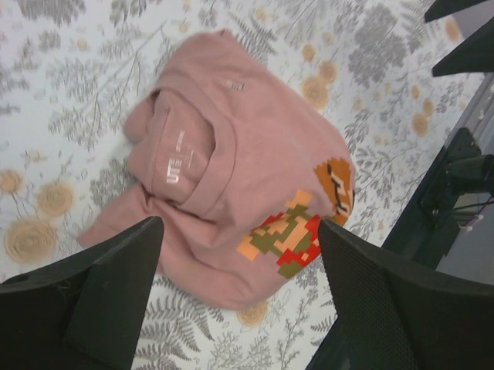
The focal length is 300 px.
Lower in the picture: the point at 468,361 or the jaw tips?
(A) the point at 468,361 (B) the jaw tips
(A)
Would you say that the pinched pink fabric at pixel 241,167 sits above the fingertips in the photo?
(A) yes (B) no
(A)
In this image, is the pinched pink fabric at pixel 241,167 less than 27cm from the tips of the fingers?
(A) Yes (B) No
(A)
